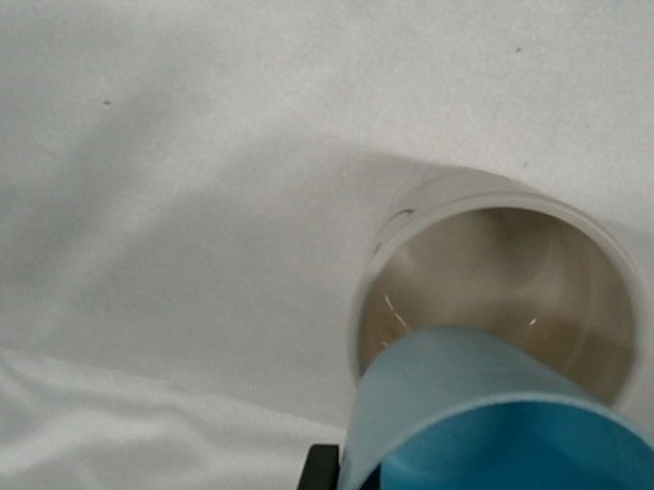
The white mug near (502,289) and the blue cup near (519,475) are 9.7 centimetres apart.
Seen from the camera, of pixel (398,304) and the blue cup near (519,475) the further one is pixel (398,304).
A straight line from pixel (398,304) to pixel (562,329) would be 7.4 centimetres long.
